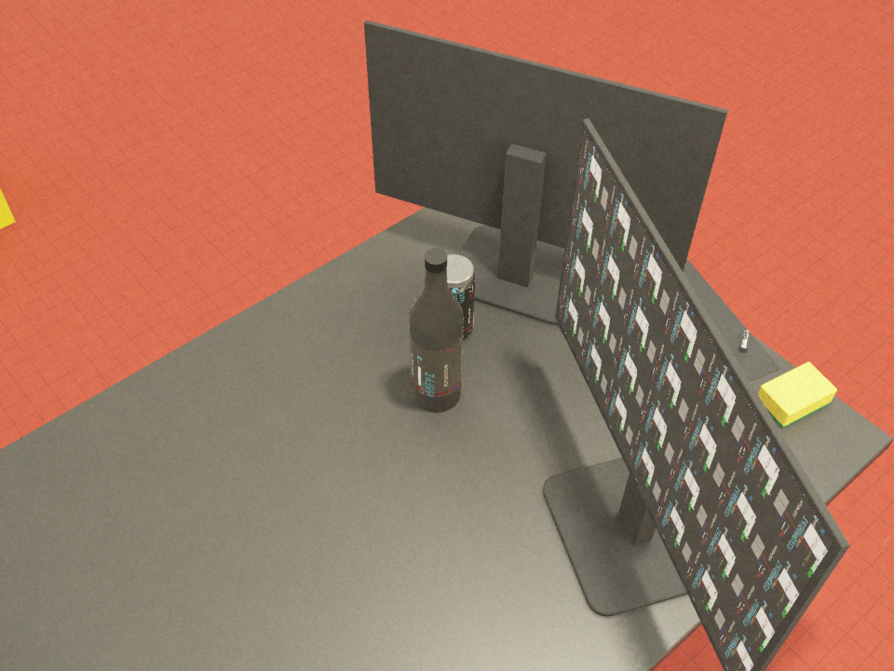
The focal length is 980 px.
The depth at the monitor near (523, 154) is 1.45 m.
Relative to the camera, the bottle near (436, 339) sits at a depth of 1.35 m.
Comparing the point at (655, 414) and the sponge near (796, 394), the more distant object is the sponge near (796, 394).
